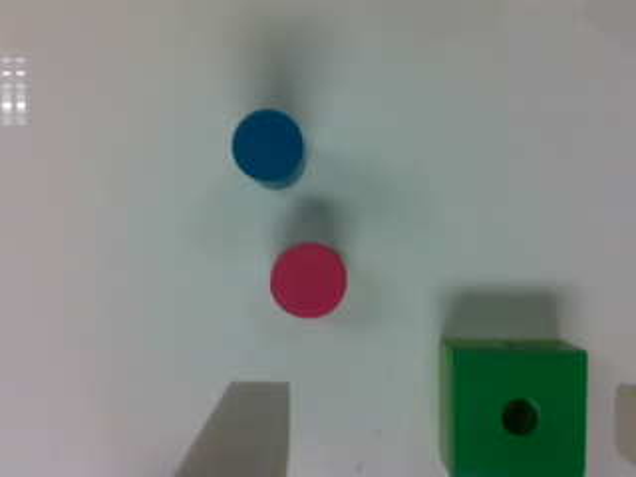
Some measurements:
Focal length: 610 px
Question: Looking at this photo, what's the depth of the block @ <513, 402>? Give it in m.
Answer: 0.296

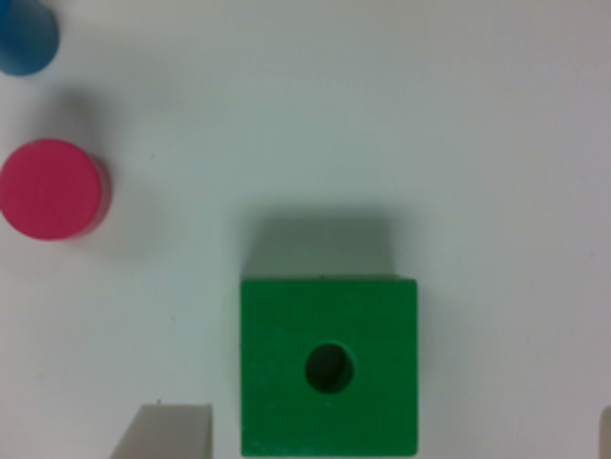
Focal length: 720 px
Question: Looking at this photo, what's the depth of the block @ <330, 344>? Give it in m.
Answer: 0.246

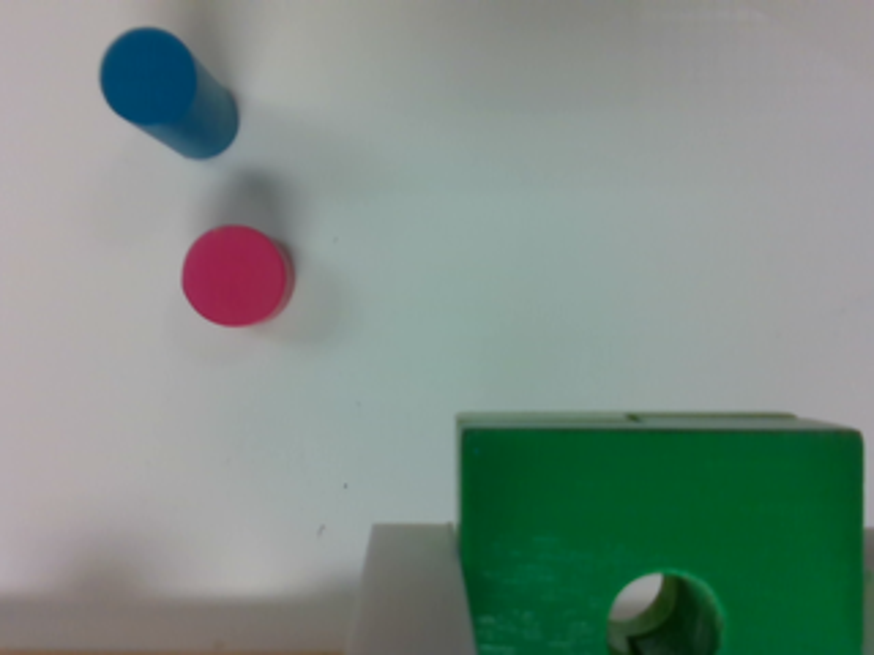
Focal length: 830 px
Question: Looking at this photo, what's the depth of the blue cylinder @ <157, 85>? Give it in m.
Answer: 0.249

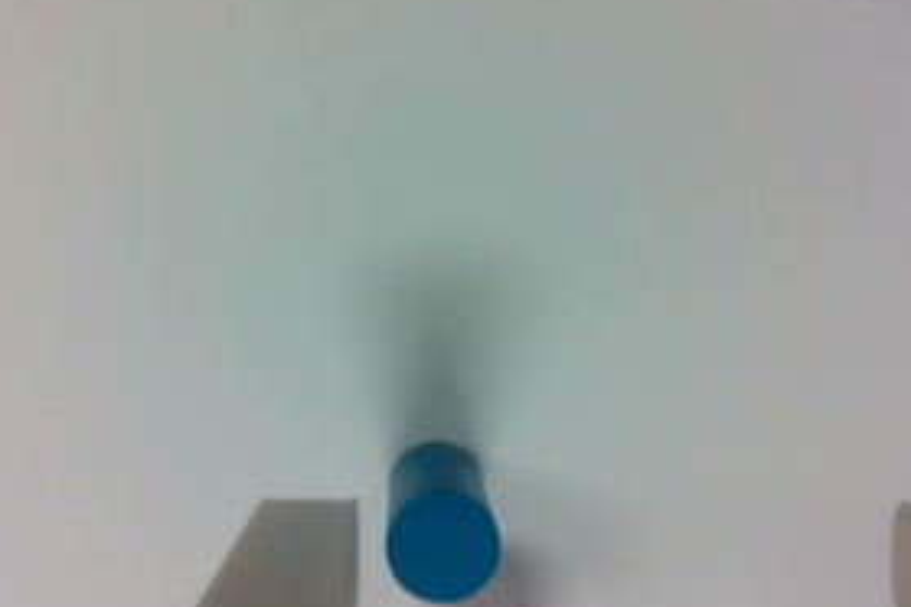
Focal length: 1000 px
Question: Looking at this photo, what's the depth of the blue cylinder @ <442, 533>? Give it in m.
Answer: 0.247

